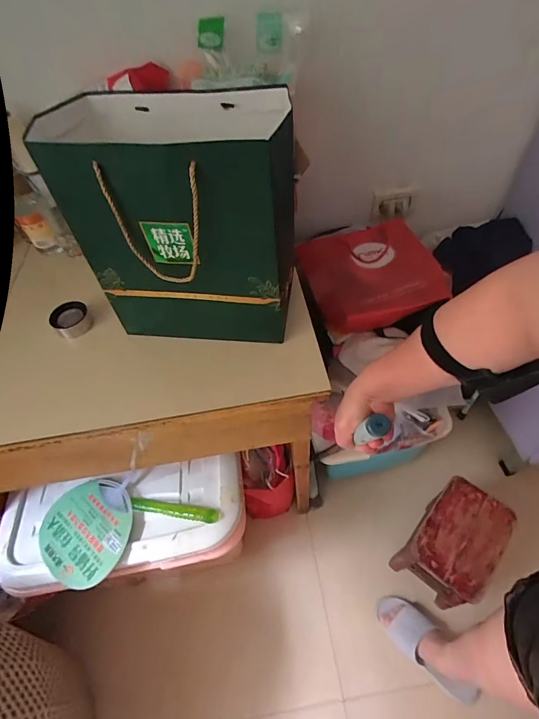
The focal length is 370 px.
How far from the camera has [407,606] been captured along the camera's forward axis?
1.066 meters

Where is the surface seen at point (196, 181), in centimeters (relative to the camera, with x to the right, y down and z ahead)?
(-8.2, -20.0, 41.2)

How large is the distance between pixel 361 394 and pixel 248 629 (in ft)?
3.330

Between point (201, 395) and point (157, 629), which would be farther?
point (157, 629)

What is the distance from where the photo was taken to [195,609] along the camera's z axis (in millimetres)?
1153

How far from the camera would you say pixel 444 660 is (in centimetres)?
95.8

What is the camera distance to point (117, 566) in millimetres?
778

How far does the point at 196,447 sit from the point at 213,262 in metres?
0.373

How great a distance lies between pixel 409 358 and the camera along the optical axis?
0.428 metres

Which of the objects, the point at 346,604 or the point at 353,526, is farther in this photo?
the point at 353,526

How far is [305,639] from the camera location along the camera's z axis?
3.623 ft

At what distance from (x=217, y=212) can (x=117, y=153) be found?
124 millimetres

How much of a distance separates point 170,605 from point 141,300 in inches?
40.05

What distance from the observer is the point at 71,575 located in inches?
29.87

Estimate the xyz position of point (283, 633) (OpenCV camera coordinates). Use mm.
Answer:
(40, 816, 1120)

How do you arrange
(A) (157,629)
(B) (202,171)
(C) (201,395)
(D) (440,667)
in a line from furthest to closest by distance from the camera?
(A) (157,629), (D) (440,667), (C) (201,395), (B) (202,171)

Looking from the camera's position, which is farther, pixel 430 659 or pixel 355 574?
pixel 355 574

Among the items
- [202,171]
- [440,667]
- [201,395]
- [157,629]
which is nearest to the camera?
[202,171]

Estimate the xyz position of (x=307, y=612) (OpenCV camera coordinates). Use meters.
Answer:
(0.116, 0.766, 1.137)

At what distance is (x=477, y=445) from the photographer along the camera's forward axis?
132.7 cm

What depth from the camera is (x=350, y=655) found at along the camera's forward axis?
1059 millimetres

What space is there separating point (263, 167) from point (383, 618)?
3.894ft

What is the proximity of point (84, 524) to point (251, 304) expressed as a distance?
0.645 m
